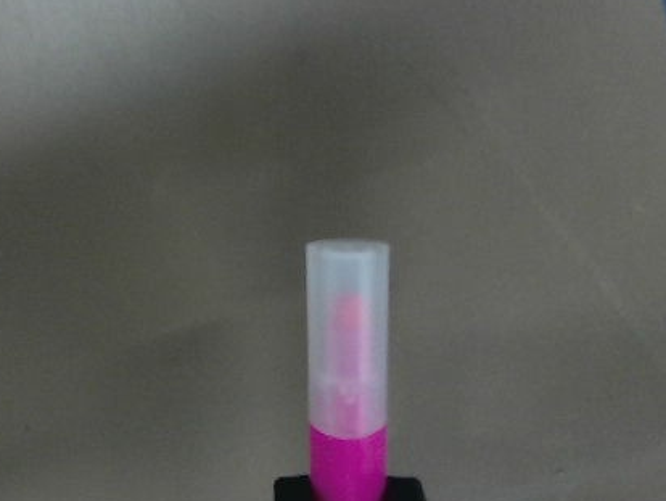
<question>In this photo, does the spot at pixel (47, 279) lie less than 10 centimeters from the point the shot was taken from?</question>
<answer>No.</answer>
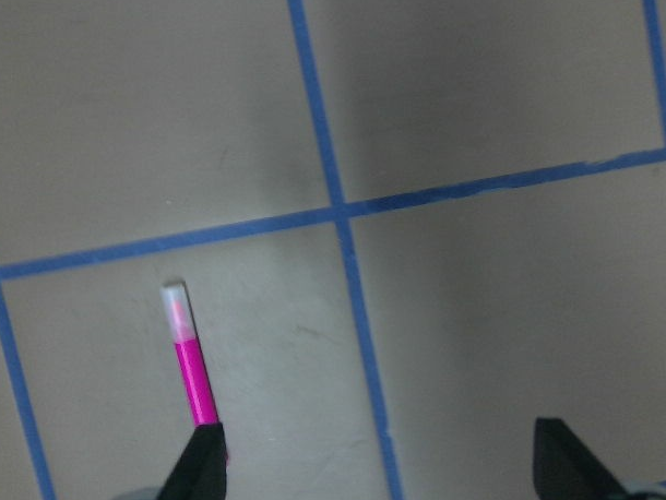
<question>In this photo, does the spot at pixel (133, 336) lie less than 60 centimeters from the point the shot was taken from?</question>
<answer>Yes.</answer>
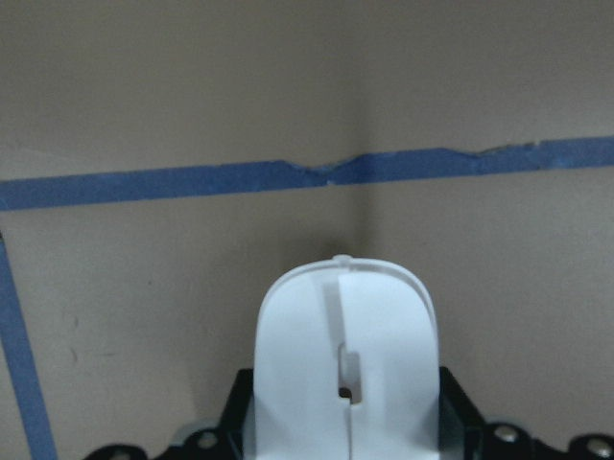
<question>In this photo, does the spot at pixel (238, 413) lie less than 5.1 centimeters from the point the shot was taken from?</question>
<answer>No.</answer>
